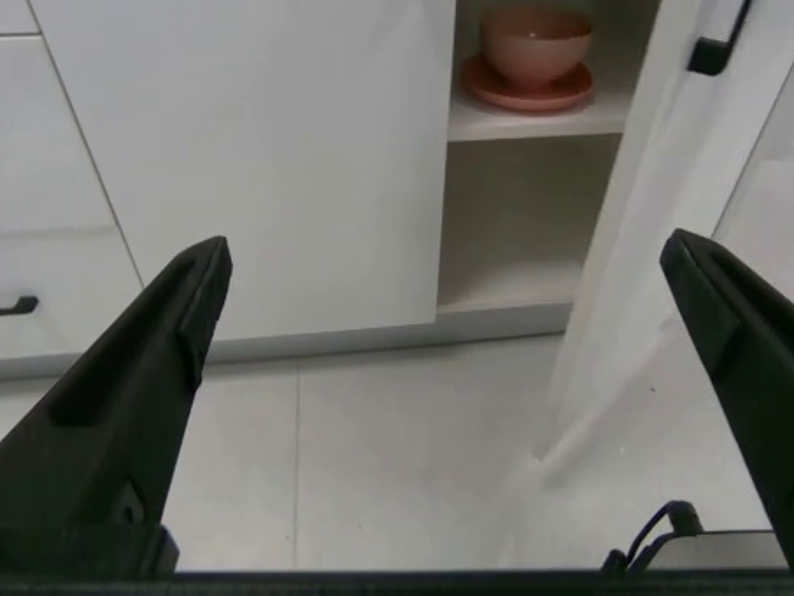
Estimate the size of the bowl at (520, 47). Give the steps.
True size ~ 12.6 cm
Edge pixels: (482, 47), (588, 47)
Apparent size = 588 - 482 = 106 px
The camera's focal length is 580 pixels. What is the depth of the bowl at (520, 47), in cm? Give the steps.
Distance from the camera = focal length * true size / apparent size = 580 * 12.6 / 106 = 68.9 cm
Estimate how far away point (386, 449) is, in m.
0.80
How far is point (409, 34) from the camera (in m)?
0.57
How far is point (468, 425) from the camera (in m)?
0.83
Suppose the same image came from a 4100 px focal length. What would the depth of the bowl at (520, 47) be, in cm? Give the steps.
Distance from the camera = focal length * true size / apparent size = 4100 * 12.6 / 106 = 487.4 cm
